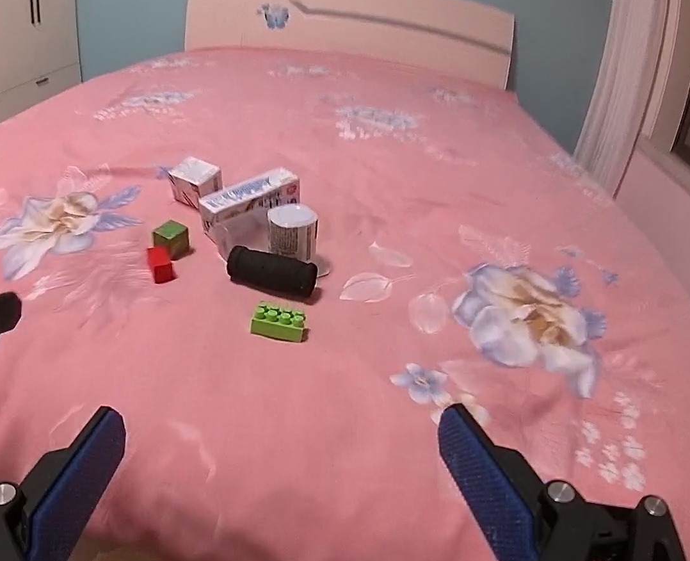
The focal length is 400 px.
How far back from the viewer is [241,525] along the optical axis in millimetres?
191

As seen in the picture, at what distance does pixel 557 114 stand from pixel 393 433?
2291 mm

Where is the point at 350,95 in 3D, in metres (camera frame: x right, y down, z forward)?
(0.034, -0.571, 1.122)

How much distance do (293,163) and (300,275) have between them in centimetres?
32.6

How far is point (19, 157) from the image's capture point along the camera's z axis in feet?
1.828

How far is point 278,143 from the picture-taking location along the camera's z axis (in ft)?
2.262

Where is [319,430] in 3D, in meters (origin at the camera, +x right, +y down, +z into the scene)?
(-0.014, 0.096, 0.240)

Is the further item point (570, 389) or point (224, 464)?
point (570, 389)

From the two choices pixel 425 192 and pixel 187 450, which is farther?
pixel 425 192

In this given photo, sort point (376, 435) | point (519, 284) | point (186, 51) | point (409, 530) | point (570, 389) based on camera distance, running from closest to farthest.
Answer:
point (409, 530)
point (376, 435)
point (570, 389)
point (519, 284)
point (186, 51)

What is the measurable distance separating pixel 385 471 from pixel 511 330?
21.9 centimetres

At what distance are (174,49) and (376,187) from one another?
6.849 feet

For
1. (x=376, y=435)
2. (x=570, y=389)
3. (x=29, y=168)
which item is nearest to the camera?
(x=376, y=435)

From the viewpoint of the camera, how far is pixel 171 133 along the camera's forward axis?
0.686 meters

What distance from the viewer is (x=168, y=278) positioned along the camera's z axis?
0.362 meters

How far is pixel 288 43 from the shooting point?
1.824m

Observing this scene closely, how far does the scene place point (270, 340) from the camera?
0.312 metres

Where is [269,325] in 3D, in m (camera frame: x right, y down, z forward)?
(-0.061, 0.036, 0.313)

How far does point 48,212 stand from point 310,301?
1.273ft

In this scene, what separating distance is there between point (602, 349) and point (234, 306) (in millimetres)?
410

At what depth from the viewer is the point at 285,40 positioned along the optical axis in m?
1.814

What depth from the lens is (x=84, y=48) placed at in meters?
1.876

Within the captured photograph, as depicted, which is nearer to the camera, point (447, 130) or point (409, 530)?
point (409, 530)
